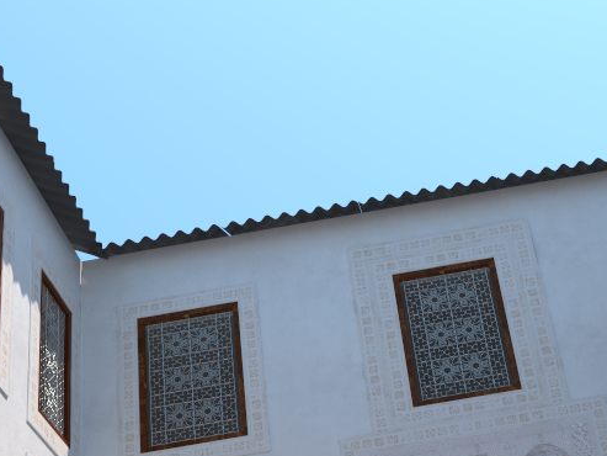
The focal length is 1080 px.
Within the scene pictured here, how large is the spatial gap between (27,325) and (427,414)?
227 centimetres

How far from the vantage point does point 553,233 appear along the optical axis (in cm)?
684

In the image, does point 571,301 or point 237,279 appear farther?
point 237,279

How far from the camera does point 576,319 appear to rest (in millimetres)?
6411

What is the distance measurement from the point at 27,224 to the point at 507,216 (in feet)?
9.54

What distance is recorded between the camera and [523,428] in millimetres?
6009

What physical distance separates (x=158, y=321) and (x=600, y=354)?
276cm

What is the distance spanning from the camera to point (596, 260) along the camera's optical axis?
665 cm

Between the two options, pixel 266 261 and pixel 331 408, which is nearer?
pixel 331 408

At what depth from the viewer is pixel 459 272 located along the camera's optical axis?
6.81m

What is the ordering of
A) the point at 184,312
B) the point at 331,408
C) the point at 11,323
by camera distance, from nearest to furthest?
the point at 11,323, the point at 331,408, the point at 184,312

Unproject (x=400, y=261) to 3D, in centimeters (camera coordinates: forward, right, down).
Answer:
(691, 61, 20)

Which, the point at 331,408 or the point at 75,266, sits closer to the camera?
the point at 331,408

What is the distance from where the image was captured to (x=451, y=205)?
281 inches

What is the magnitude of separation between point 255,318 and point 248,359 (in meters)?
0.30

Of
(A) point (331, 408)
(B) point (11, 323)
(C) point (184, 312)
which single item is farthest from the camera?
(C) point (184, 312)

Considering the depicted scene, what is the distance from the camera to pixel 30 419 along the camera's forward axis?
577 cm

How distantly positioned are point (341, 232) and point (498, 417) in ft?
5.62

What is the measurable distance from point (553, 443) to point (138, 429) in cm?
246

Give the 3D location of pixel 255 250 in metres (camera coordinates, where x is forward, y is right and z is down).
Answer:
(7.18, -0.31, 0.15)

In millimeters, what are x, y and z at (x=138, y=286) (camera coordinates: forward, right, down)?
(7163, -1055, 382)

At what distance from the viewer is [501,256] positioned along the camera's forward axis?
22.3 ft

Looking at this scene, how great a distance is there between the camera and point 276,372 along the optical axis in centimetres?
656
